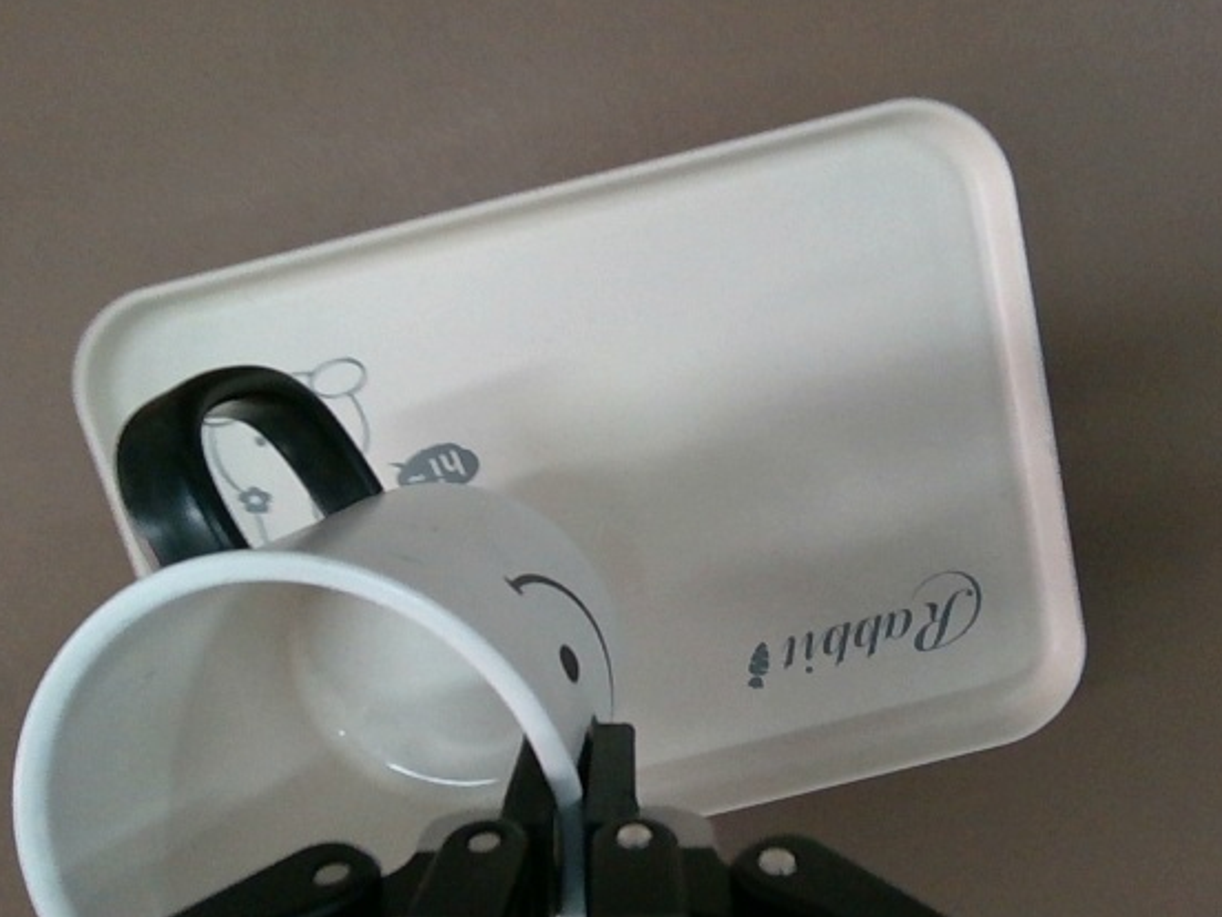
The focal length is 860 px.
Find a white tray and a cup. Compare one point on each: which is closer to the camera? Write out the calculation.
White tray: pixel (749, 357), depth: about 28.3 cm
Cup: pixel (346, 678), depth: about 22.0 cm
Comparison: 22.0 < 28.3
Closer to the camera: cup
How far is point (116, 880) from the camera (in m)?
0.165
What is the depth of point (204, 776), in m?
0.187
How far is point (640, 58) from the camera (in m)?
0.269
